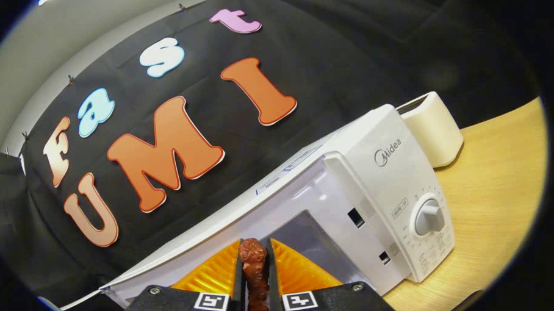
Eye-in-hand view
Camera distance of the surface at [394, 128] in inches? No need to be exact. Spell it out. Six inches
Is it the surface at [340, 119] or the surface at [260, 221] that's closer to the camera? The surface at [260, 221]
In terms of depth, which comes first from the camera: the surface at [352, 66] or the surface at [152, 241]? The surface at [152, 241]
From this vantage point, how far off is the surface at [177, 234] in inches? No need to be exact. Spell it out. Twenty inches
